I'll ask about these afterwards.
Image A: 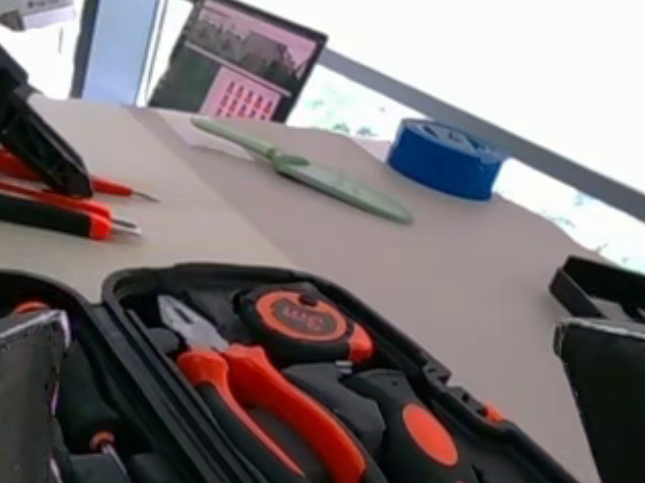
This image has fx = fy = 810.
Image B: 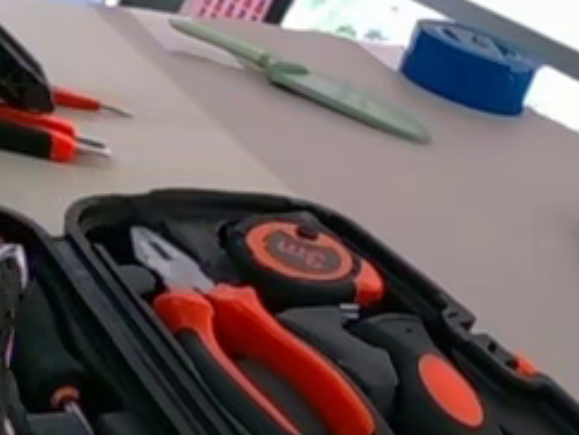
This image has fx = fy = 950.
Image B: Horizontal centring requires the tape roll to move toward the left.
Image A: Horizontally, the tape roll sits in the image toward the right.
